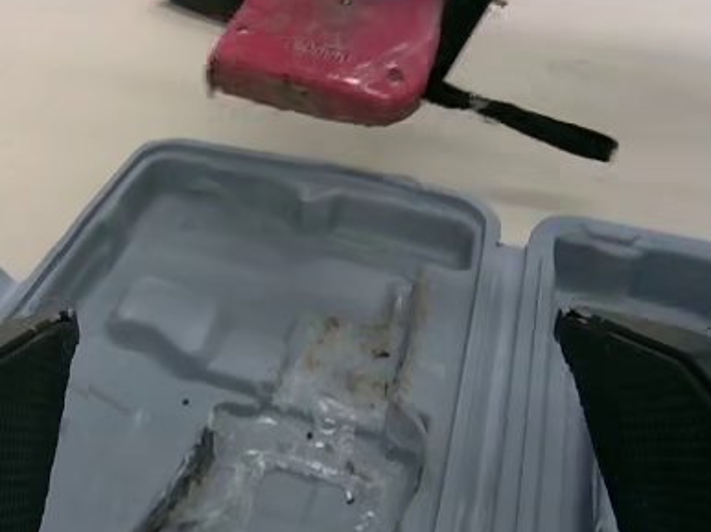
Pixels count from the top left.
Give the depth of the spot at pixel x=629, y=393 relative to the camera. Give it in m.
0.089
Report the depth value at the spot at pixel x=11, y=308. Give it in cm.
18.3
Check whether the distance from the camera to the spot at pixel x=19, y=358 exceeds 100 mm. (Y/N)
N
